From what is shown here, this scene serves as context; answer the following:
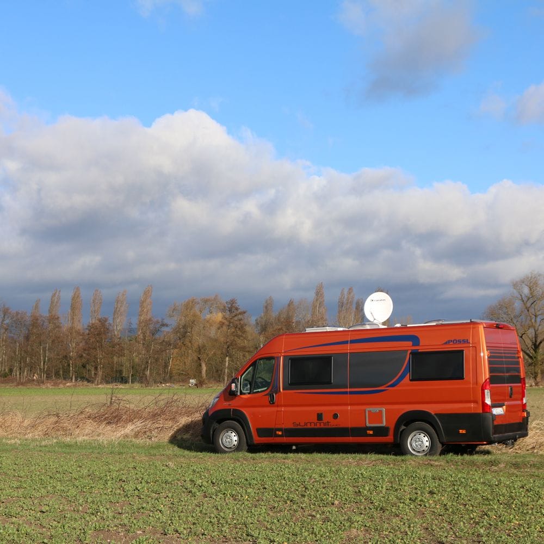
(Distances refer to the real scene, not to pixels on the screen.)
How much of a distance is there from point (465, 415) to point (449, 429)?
0.41 metres

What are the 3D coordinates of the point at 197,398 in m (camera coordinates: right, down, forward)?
(-2.85, 4.83, 25.92)

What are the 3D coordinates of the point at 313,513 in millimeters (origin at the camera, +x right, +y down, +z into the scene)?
(495, 2907, 8188)

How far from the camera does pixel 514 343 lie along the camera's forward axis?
1402 centimetres

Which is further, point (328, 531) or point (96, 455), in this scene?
point (96, 455)

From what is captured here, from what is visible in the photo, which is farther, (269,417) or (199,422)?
(199,422)

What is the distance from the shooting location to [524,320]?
3019 inches

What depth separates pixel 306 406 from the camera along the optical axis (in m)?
14.3

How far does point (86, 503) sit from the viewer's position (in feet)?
29.4

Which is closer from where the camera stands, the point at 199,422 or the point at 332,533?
the point at 332,533

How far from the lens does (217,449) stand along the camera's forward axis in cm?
1502

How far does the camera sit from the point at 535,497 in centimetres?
835

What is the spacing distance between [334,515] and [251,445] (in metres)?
7.05

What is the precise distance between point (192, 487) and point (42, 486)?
7.49ft

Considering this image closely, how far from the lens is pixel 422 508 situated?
8.13 m

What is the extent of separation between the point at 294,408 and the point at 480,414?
389 cm

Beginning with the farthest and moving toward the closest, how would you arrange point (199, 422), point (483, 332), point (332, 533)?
point (199, 422)
point (483, 332)
point (332, 533)

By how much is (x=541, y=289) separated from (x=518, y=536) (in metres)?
73.8

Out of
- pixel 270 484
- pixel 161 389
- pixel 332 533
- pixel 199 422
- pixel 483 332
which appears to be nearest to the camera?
pixel 332 533

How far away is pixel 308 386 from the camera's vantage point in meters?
14.4

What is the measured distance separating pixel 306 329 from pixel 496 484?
673cm

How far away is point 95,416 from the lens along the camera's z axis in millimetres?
19859

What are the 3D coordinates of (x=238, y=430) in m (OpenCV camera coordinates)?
(-0.73, 3.48, 14.91)
